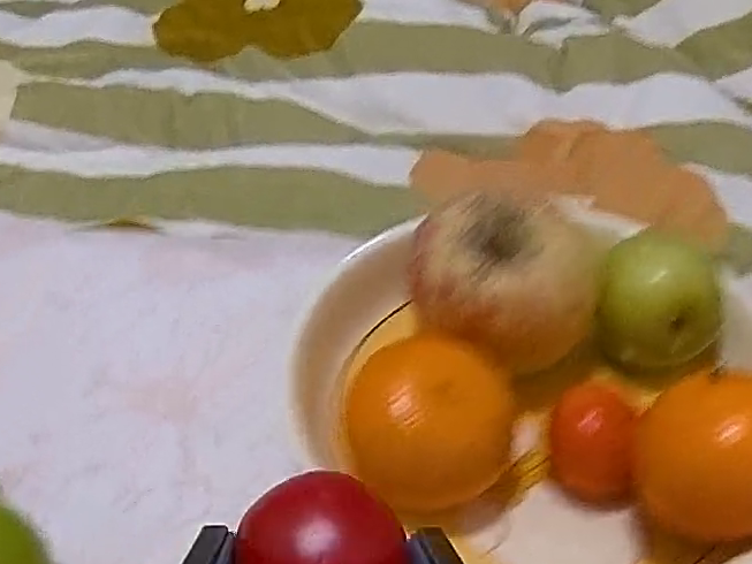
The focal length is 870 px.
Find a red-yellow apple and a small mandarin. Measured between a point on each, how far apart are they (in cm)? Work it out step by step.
Red-yellow apple: at (502, 280), depth ≈ 29.6 cm
Small mandarin: at (592, 439), depth ≈ 27.8 cm
Difference in the image plane ≈ 6.1 cm
Depth difference = 29.6 − 27.8 = 1.8 cm
Straight-line distance = √(difference in the image plane² + depth difference²) = √(6.1² + 1.8²) = 6.4 cm
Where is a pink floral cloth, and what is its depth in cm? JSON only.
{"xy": [119, 351], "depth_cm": 36.4}
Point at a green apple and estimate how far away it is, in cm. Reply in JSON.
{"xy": [661, 302], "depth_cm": 30.7}
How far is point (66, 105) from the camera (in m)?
0.854
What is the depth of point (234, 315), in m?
0.376
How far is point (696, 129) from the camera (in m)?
0.758
